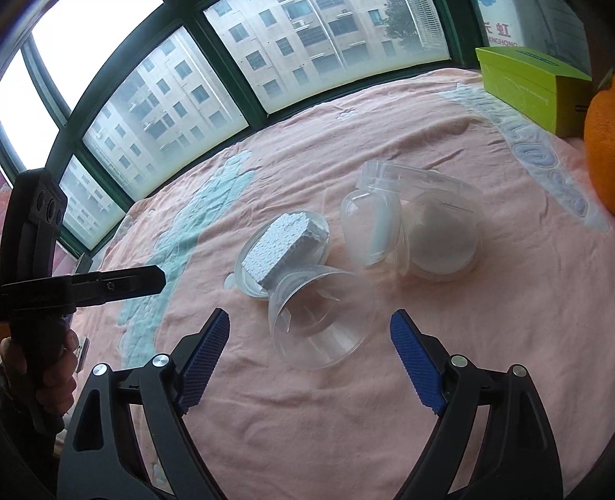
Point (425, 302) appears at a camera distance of 14 cm.
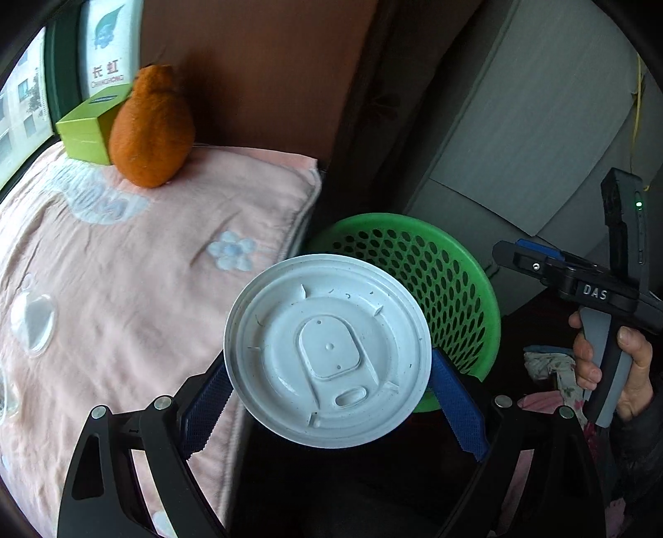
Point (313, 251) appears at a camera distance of 31 cm.
